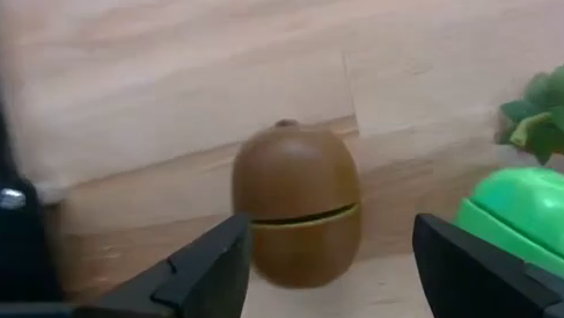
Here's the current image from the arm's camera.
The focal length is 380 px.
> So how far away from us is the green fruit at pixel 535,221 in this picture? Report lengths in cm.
12.6 centimeters.
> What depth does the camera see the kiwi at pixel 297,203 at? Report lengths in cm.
13.8 centimeters.
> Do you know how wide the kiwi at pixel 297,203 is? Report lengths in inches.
2.0 inches.
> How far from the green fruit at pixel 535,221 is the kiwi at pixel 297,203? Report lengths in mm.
82 millimeters.
